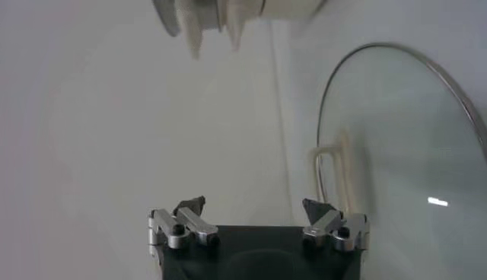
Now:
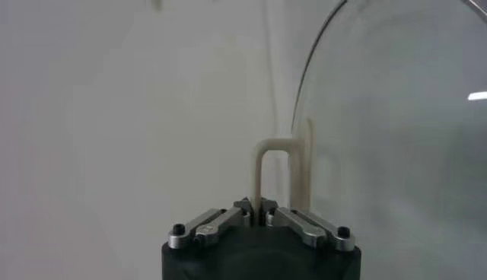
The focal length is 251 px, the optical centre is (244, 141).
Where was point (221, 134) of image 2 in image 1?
[232, 151]
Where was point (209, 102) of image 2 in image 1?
[221, 123]
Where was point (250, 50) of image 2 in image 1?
[256, 78]
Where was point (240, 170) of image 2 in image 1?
[249, 183]
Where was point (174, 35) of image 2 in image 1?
[190, 67]
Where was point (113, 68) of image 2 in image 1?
[138, 96]
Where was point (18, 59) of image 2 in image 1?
[58, 90]
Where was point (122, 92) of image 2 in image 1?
[145, 116]
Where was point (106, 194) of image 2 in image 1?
[131, 206]
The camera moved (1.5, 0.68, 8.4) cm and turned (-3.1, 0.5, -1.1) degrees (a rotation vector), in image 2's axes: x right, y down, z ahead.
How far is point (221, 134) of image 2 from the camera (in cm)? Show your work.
Same point in image 1: (232, 151)
Lens distortion: small
With the camera's turn undone = (232, 151) rotated by (3.1, -0.5, 1.1) degrees = (230, 137)
Disparity in x = 230 − 221 = 9 px, too small to triangulate
Estimated depth ≈ 59.5 cm
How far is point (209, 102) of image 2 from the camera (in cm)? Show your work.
Same point in image 1: (221, 123)
Lens distortion: small
With the camera's turn undone = (221, 123) rotated by (3.1, -0.5, 1.1) degrees = (219, 109)
Disparity in x = 219 − 209 = 10 px
Pixels from centre = 219 − 244 = -25 px
Depth = (focal length × move right − pixels from centre × move ahead) ÷ disparity = (251 × 1.5 − (-25) × 8.4) ÷ 10 = (376.5 − (-210)) ÷ 10 = 586.5 ÷ 10 = 58.6 cm
